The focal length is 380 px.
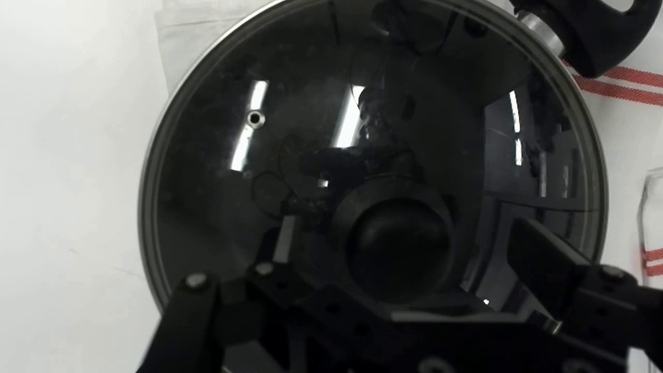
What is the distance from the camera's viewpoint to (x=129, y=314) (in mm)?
333

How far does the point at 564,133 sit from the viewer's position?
0.20 m

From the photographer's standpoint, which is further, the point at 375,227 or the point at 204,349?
the point at 375,227

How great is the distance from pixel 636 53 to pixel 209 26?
351mm

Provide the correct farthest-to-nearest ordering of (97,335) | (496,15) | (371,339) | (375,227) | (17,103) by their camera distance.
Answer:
(97,335) > (17,103) > (496,15) > (375,227) > (371,339)

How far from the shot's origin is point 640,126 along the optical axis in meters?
0.33

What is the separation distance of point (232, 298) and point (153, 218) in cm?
13.5

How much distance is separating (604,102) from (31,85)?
1.537 ft

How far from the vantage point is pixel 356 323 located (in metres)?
0.09

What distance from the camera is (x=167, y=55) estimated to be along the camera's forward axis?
30.2cm

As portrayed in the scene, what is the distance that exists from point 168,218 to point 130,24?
174 millimetres

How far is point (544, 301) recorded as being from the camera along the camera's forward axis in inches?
5.34

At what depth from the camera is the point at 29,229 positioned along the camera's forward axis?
0.32 metres

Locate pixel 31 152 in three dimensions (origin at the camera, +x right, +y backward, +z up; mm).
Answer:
(-243, -309, 29)

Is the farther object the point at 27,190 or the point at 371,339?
the point at 27,190

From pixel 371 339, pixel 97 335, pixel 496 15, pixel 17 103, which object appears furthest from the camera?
pixel 97 335

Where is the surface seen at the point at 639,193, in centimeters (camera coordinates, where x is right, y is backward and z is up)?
(27.6, -34.0, -0.5)

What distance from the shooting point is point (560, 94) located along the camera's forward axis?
0.19 m

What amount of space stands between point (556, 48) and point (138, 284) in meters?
0.35

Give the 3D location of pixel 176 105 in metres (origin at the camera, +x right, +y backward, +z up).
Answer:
(-0.085, -0.208, 0.045)

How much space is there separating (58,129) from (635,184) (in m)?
0.49

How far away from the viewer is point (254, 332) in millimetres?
99

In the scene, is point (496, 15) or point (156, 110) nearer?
point (496, 15)
